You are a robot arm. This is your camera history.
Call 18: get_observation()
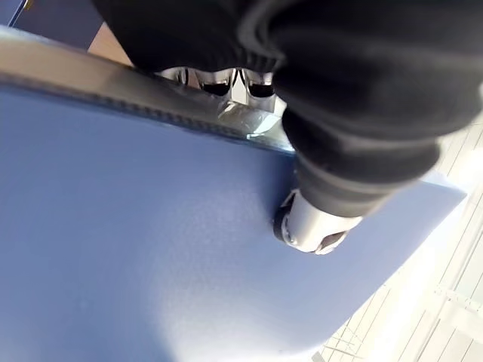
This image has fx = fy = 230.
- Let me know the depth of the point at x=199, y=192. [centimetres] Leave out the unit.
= 9.0
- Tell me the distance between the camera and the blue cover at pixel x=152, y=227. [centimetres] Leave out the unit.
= 9.2
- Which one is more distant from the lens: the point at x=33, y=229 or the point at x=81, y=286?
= point at x=81, y=286
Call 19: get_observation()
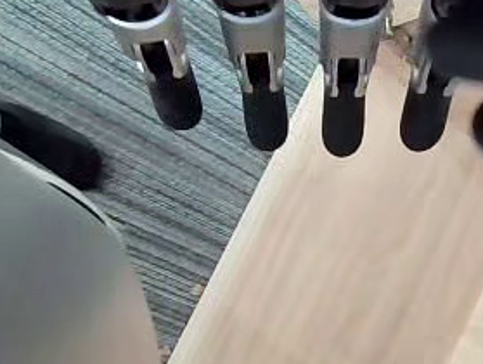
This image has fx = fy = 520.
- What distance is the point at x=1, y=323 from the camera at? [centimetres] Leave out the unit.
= 12.7
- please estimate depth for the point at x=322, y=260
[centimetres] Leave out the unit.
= 61.9
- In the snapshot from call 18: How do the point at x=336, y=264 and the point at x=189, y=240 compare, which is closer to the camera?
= point at x=189, y=240
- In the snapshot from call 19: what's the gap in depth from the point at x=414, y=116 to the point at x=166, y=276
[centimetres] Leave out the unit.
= 49.7
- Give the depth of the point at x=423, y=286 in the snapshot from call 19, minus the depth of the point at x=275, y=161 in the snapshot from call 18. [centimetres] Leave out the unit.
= 56.9
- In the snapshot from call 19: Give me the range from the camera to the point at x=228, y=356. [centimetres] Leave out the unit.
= 59.7
